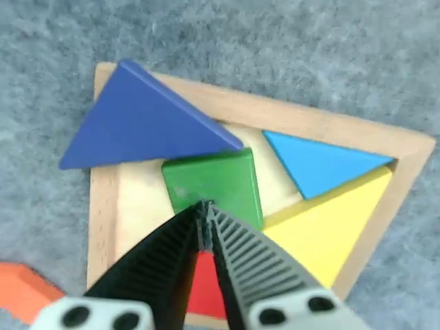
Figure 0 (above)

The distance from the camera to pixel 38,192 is 0.135m.
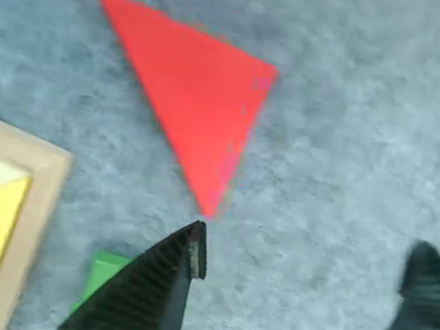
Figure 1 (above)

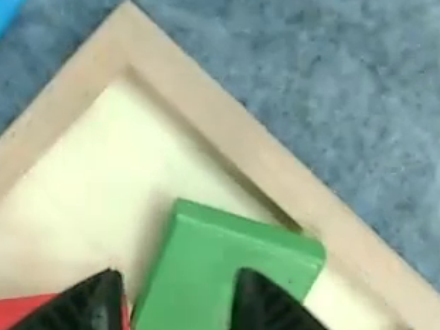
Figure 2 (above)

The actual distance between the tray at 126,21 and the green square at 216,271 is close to 0.059m.
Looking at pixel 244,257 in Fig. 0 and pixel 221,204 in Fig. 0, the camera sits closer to pixel 244,257 in Fig. 0.
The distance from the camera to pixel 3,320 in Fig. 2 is 0.144m.
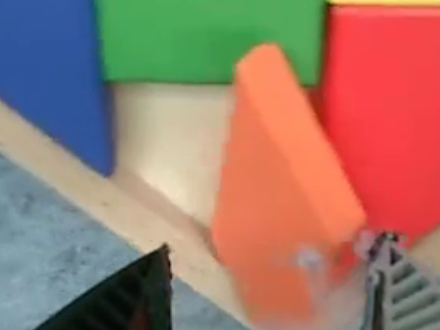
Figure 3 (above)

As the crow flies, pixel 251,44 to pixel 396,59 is 0.024m.
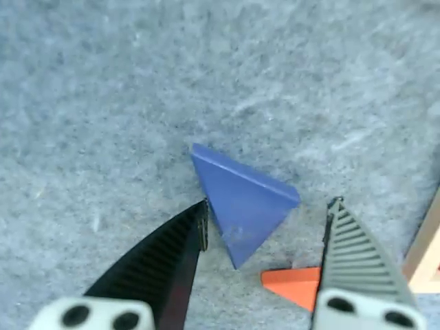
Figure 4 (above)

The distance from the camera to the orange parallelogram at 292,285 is 0.146m.
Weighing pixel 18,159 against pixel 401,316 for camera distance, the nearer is pixel 401,316.
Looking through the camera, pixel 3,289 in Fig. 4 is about 0.167m away.
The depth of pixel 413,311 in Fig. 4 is 0.070m.
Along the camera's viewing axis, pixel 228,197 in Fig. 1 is 0.158m out.
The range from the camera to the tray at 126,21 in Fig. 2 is 0.131m.
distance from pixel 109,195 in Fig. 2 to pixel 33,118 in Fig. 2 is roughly 0.026m
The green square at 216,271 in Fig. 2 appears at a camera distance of 0.145m.
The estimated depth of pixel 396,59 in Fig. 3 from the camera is 0.116m.
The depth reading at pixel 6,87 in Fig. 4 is 0.103m.
